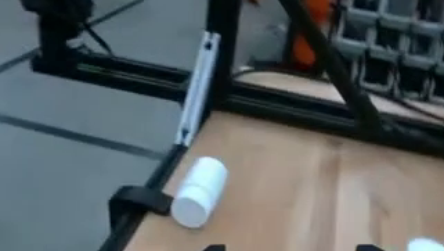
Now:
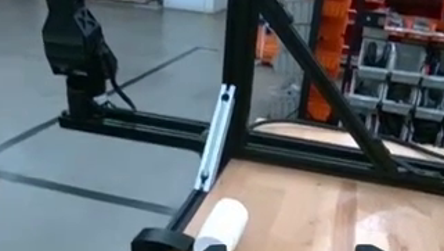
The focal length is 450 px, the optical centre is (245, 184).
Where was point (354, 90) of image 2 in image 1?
[343, 34]
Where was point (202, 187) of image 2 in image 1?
[183, 142]
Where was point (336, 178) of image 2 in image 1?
[320, 134]
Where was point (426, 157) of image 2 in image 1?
[412, 114]
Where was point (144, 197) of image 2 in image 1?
[124, 139]
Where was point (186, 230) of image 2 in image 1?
[164, 189]
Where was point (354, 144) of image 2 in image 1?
[340, 99]
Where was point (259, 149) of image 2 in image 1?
[241, 101]
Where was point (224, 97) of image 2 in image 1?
[207, 46]
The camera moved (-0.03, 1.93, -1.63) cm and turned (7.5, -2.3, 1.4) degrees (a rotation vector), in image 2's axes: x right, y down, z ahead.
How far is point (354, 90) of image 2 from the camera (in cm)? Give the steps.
In image 1: (343, 34)
Lens distortion: small
Without the rotation = (343, 34) rotated by (-7.5, 2.3, -1.4) degrees = (355, 94)
Parallax in y = 94 - 90 = 4 px, too small to triangulate
Depth by eye ~ 217.3 cm
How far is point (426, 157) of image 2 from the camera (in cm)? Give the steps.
In image 1: (412, 114)
Lens distortion: small
Without the rotation = (412, 114) rotated by (-7.5, 2.3, -1.4) degrees = (430, 169)
Parallax in y = 169 - 157 = 12 px
Pixels from centre = 169 - 184 = -15 px
Depth = (focal length * move down - pixels from centre * move ahead) / parallax = (450 * 1.93 - (-15) * (-1.63)) / 12 = (868.5 - 24.45) / 12 = 844.05 / 12 = 70.3 cm
